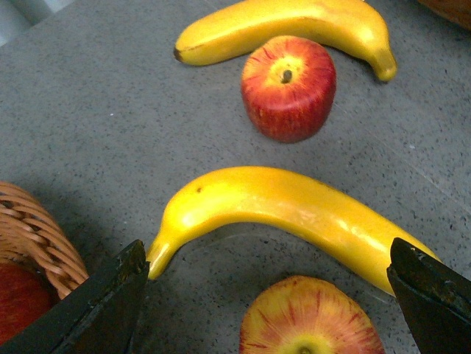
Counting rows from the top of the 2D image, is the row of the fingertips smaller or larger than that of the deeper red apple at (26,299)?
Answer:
Smaller
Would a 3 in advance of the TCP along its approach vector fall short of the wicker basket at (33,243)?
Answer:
No
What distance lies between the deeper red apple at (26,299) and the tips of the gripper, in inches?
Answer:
6.3
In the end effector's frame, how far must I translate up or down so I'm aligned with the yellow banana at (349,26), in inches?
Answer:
up: 2.4
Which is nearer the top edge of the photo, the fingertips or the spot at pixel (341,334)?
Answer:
The fingertips
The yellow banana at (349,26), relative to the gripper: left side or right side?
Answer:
right
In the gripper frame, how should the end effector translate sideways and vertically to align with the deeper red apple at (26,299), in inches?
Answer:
left: 5.3, down: 3.1
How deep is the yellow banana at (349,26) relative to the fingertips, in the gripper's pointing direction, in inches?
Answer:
7.5
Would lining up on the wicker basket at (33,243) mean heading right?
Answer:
No
